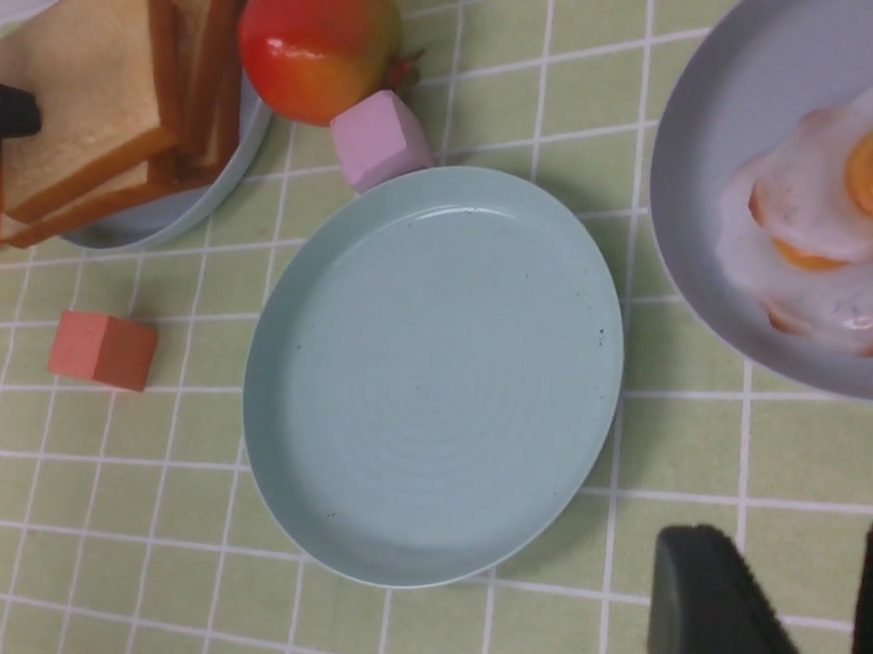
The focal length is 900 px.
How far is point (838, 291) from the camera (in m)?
0.326
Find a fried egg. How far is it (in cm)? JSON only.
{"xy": [855, 306], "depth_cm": 32.2}
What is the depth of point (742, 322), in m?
0.340
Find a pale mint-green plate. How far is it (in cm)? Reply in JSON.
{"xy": [434, 370], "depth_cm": 40.6}
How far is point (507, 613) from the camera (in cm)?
36.3
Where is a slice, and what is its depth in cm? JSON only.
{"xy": [87, 56], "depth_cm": 47.7}
